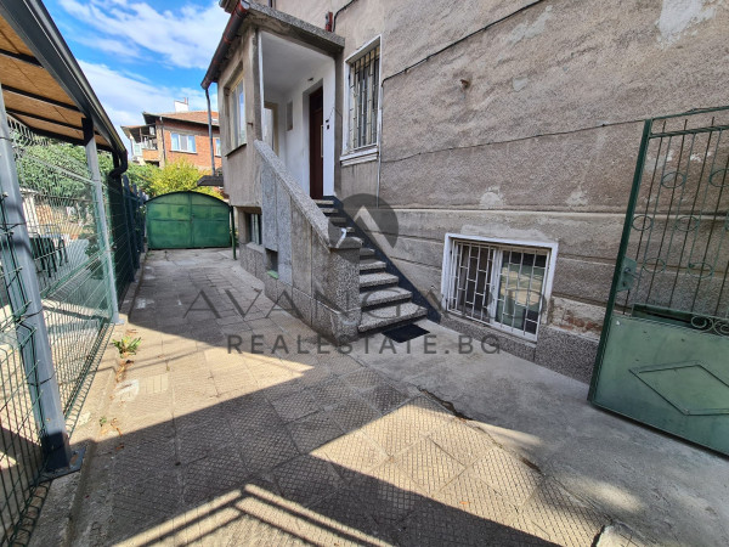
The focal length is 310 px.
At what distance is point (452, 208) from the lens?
4336 mm

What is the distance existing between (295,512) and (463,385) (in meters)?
1.92

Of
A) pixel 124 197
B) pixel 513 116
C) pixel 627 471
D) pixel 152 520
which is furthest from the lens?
pixel 124 197

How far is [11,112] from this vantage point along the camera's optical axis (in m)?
3.62

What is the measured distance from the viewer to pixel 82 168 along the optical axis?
349cm

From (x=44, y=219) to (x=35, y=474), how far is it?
67.4 inches

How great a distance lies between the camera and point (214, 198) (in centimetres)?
1274

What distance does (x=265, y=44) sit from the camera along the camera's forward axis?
19.3 feet

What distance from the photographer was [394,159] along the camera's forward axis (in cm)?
513

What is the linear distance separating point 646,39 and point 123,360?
232 inches

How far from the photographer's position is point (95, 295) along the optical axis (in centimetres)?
366

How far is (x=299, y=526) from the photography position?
5.65 feet

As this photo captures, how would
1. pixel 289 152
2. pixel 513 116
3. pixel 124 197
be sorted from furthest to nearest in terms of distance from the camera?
pixel 289 152 > pixel 124 197 > pixel 513 116

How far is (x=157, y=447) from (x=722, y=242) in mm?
4503

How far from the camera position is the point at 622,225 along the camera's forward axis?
2.84 m

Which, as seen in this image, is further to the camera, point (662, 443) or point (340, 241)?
point (340, 241)

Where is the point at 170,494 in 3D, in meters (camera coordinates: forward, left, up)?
(1.89, 1.17, -1.33)

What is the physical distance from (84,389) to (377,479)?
267cm

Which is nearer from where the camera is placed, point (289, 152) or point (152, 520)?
point (152, 520)

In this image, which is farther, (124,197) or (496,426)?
(124,197)

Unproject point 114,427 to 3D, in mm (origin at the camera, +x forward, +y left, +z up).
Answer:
(2441, 1942, -1195)

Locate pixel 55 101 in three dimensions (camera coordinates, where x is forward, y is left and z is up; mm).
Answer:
(3221, 3173, 1764)

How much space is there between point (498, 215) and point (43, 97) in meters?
4.97
